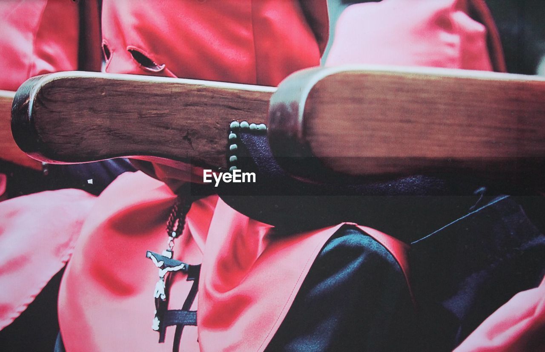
Question: Judging from the image, how far is the spot at pixel x=109, y=103 from the crucifix pendant located at x=163, y=281? I need it in centimeters.
Answer: 18.8 cm

Question: the depth at the crucifix pendant located at x=163, y=281? I need it in centimeters.
Answer: 49.2 cm

Question: The spot at pixel x=264, y=224: less than 77 cm from camera?
Answer: Yes

Question: If I'm looking through this camera, how far away is the spot at pixel x=109, y=103? I need it in centimeters.
Answer: 41.5 cm

Question: Tell me the distance between the camera and the spot at pixel x=173, y=65. I need it in centimeters.
Answer: 51.0 cm

Question: does the spot at pixel x=105, y=48 exceed 100 cm in distance from the camera
Answer: No

Question: Roughly how far is the spot at pixel x=173, y=65 from the spot at pixel x=264, y=224 in the actual scene? I need it in centimeters.
Answer: 19.1 cm

